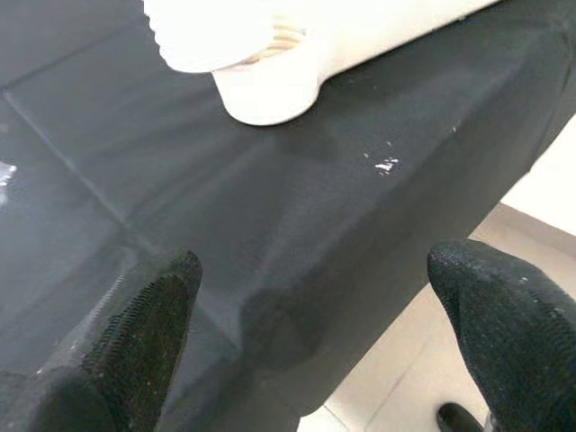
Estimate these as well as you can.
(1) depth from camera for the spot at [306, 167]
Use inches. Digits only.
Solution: 8
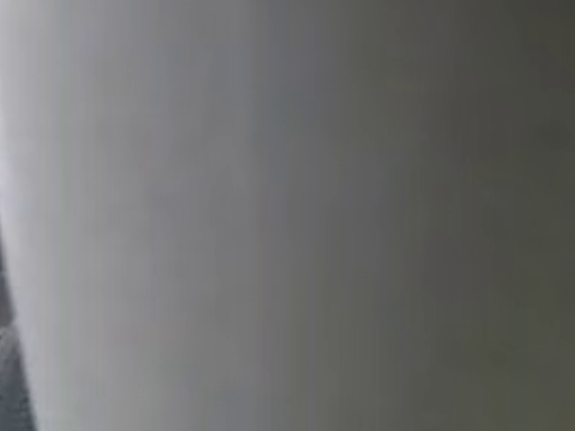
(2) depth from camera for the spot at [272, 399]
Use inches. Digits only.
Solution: 2
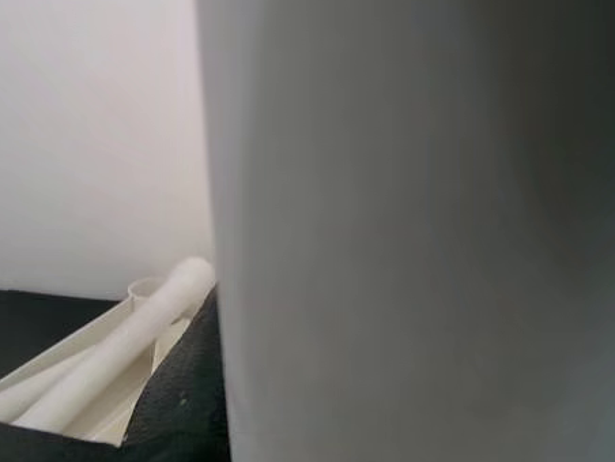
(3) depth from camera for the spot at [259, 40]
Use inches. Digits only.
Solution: 5
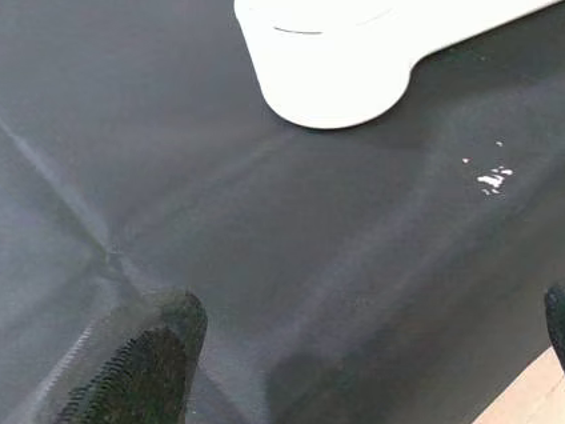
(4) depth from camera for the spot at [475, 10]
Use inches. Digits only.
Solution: 9
